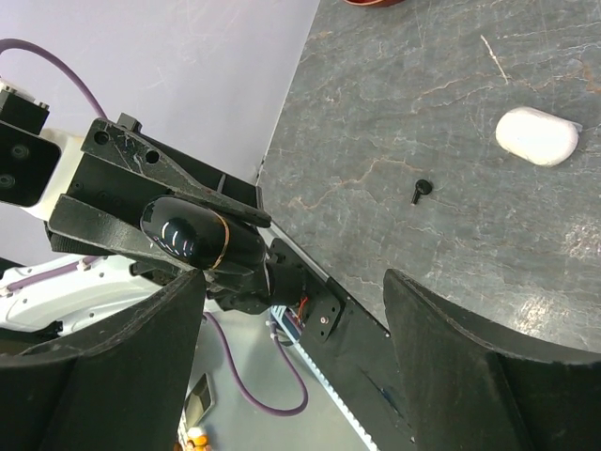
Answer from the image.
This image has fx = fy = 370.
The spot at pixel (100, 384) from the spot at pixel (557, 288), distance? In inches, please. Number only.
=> 13.5
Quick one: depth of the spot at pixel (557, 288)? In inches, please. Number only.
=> 11.8
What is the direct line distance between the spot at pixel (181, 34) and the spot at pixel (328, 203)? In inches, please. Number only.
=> 15.1
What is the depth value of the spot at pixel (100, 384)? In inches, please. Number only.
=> 2.7
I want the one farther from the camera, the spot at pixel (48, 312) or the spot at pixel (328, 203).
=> spot at pixel (328, 203)
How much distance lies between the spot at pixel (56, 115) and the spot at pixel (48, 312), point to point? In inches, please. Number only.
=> 13.8
